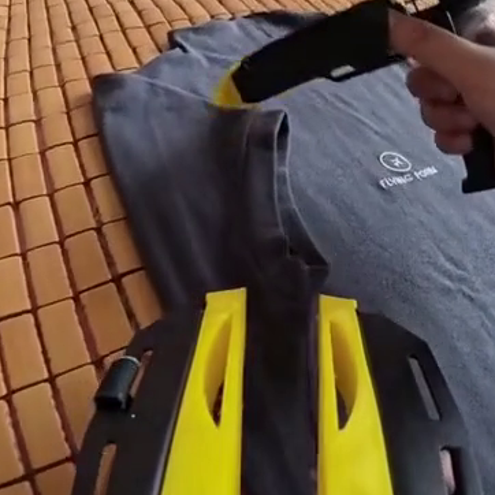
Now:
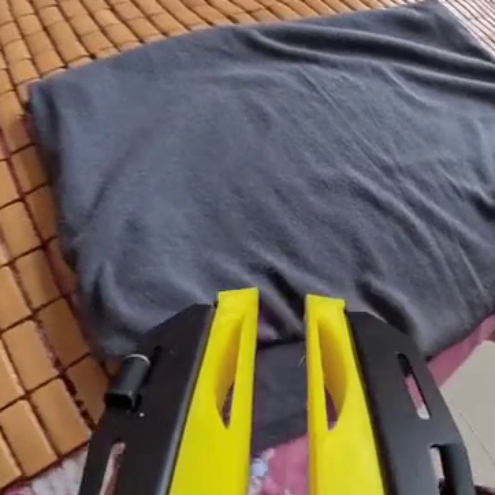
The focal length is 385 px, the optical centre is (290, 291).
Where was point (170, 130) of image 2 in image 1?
hidden
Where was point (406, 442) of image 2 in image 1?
on the gripper
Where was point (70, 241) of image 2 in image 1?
out of view
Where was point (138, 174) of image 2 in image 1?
hidden
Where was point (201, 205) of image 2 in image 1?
out of view
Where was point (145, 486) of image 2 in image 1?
on the gripper
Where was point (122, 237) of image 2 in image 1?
out of view
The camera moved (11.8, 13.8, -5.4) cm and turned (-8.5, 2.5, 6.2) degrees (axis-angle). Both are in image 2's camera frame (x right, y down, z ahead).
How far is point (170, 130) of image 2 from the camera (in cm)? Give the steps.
Match in image 1: hidden, so can't triangulate
Depth ≈ 24.1 cm
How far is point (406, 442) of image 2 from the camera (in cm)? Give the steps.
Match in image 1: it moves with the camera, so can't triangulate
Depth ≈ 7.4 cm
